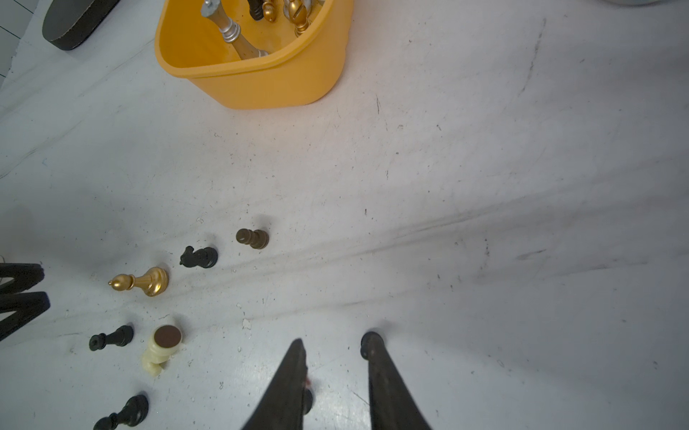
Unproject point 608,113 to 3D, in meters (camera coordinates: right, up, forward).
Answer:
(0.175, 0.060, 0.154)

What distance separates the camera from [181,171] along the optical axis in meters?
0.26

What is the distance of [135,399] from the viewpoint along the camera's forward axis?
0.671 ft

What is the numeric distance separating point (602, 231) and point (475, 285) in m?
0.08

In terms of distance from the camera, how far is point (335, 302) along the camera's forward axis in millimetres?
179

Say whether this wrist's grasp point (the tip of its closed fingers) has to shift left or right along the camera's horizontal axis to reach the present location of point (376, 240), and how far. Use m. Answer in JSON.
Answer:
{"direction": "right", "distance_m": 0.030}

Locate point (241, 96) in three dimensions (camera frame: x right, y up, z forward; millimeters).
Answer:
(-81, 96, 211)

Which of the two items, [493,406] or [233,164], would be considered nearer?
[493,406]

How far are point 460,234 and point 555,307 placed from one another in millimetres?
63

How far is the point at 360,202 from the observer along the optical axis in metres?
0.19

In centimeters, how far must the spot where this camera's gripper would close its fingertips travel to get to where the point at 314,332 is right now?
9.1

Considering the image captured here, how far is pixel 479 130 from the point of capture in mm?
175

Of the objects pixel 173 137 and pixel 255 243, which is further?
pixel 173 137

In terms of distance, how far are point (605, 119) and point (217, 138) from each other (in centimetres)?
31.1

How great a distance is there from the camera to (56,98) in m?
0.37

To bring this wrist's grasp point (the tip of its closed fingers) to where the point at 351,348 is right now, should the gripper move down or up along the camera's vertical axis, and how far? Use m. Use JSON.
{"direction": "down", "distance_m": 0.037}

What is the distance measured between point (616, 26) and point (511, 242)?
15.6cm

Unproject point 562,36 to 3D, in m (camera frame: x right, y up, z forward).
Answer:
(0.163, 0.119, 0.172)

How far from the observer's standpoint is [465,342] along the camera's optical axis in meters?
0.15

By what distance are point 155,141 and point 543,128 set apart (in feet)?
1.21

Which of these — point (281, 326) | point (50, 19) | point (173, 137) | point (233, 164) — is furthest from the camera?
point (50, 19)

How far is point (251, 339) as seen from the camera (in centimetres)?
19.2

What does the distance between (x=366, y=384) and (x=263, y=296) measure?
9.7cm

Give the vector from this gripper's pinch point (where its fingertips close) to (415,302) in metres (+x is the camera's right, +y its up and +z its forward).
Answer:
(0.054, -0.005, 0.068)

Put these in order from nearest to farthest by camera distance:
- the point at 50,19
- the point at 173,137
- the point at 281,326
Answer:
the point at 281,326, the point at 173,137, the point at 50,19

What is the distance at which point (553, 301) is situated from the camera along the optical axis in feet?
0.47

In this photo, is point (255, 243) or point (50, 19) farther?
point (50, 19)
